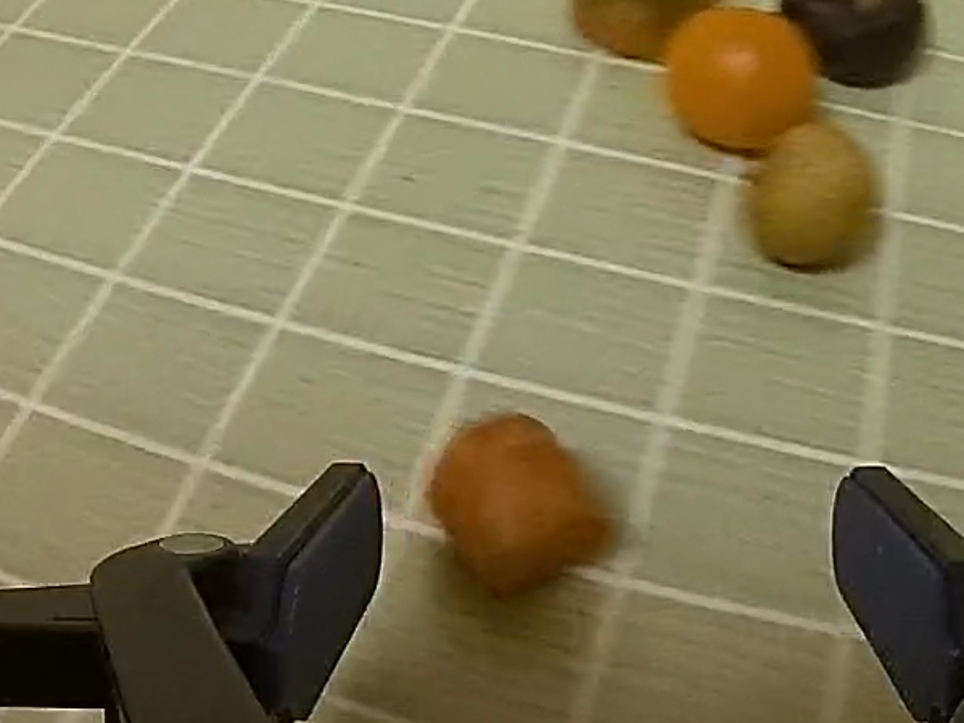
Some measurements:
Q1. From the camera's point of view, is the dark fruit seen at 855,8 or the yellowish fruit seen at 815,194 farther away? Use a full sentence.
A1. Of the two, the yellowish fruit seen at 815,194 and the dark fruit seen at 855,8, the farther is the dark fruit.

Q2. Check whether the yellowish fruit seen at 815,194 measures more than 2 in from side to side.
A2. No

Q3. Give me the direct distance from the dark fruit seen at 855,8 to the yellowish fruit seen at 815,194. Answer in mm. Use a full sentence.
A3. The 3D distance between the dark fruit seen at 855,8 and the yellowish fruit seen at 815,194 comes to 70 mm.

